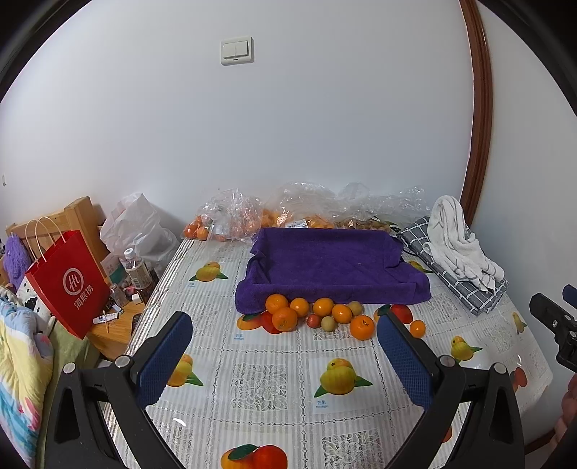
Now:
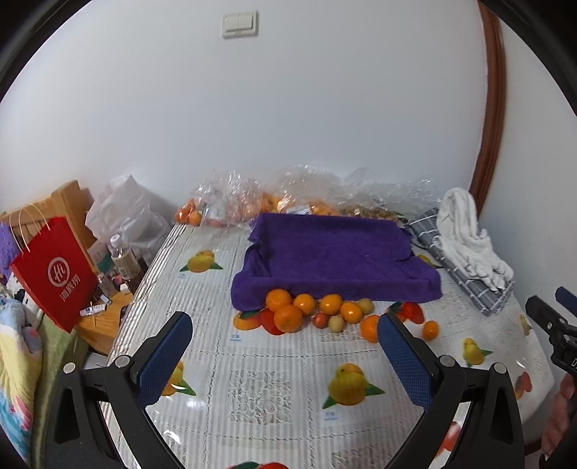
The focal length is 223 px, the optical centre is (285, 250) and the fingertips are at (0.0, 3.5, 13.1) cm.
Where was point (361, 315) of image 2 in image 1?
[351, 316]
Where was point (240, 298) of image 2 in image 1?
[243, 302]
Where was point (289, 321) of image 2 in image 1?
[285, 321]
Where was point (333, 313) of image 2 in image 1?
[325, 314]
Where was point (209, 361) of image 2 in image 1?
[215, 357]
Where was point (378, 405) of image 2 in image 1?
[366, 396]
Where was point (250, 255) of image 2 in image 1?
[252, 265]
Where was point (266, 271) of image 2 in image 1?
[266, 279]
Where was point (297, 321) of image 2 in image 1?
[292, 321]
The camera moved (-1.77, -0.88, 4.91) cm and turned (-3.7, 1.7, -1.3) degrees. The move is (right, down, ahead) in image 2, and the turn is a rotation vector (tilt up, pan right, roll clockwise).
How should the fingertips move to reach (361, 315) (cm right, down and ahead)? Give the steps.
Same point in image 1: (351, 316)
Lens distortion: too large to triangulate
Depth ~ 31.9 cm
Right of the camera ~ 11.8 cm
Down from the camera ~ 10.1 cm
Offset = (right, down, depth) - fingertips = (11.8, 10.1, 31.9) - (0.0, 3.5, 13.1) = (11.8, 6.6, 18.8) cm
Between the fingers? no
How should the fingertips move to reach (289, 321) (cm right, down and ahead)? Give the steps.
Same point in image 1: (285, 321)
Lens distortion: small
Without the rotation = (285, 321) rotated by (3.7, -1.7, 1.3) degrees = (277, 305)
Disparity in y = 305 - 321 = -16 px
Pixels from centre = 305 - 250 = 55 px
Depth = (focal length * move down - pixels from centre * move ahead) / disparity = (223 * (-0.88) - 55 * 4.91) / (-16) = (-196.24 - 270.05) / (-16) = -466.29 / (-16) = 29.1 cm
Right of the camera ~ 0.5 cm
Down from the camera ~ 9.6 cm
Offset = (right, down, depth) - fingertips = (0.5, 9.6, 29.1) - (0.0, 3.5, 13.1) = (0.5, 6.1, 16.0) cm
Between the fingers? no
